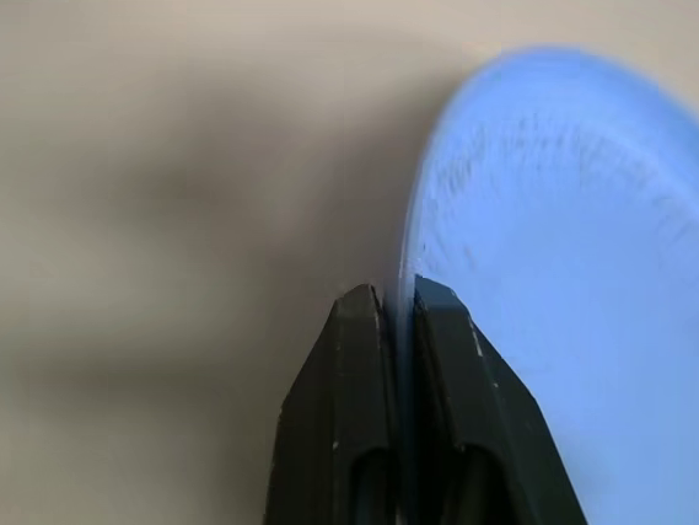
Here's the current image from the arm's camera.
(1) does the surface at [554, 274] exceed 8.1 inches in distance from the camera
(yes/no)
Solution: no
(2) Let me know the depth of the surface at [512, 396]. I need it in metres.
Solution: 0.067 metres
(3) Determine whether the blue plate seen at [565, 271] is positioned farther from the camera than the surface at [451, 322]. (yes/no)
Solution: yes
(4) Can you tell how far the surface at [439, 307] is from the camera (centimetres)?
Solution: 7.7 centimetres
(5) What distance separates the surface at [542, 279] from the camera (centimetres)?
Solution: 14.0 centimetres
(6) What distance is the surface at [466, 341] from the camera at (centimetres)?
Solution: 7.2 centimetres
